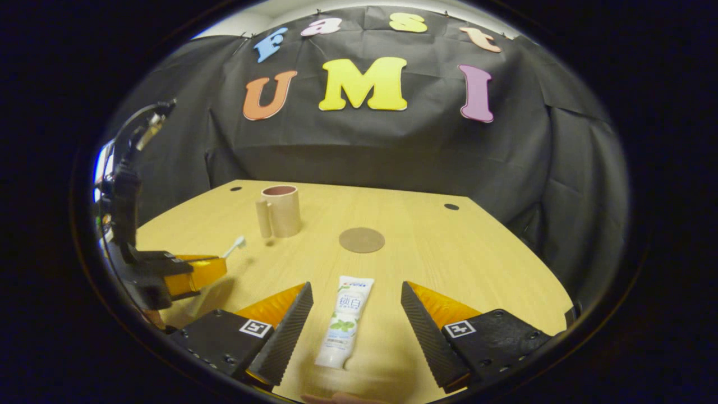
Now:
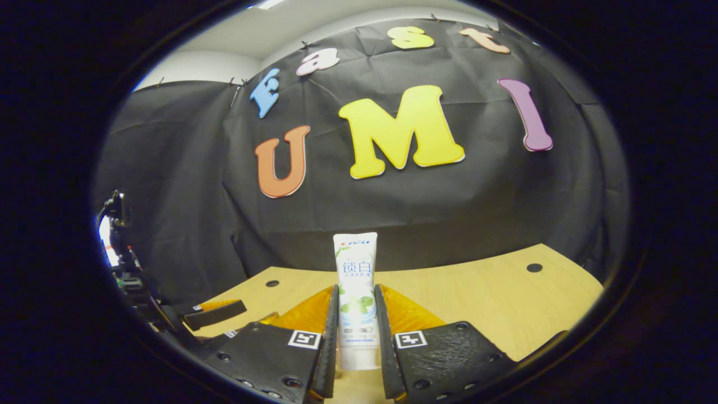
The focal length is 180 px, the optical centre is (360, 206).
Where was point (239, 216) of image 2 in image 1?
[219, 139]
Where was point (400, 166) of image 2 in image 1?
[356, 106]
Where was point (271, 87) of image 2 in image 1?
[275, 41]
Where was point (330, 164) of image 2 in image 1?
[305, 99]
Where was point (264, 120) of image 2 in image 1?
[261, 64]
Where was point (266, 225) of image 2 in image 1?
[241, 143]
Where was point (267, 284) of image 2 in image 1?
[231, 189]
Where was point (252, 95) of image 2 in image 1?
[256, 46]
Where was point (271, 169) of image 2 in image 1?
[257, 99]
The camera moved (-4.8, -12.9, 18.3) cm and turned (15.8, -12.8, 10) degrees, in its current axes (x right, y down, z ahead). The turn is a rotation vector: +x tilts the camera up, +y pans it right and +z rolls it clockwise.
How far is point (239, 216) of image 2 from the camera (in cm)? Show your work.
Match in image 1: (219, 139)
Lens distortion: too large to triangulate
Depth by eye ≈ 75.2 cm
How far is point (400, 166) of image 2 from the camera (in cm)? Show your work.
Match in image 1: (356, 106)
Lens distortion: too large to triangulate
Depth by eye ≈ 47.7 cm
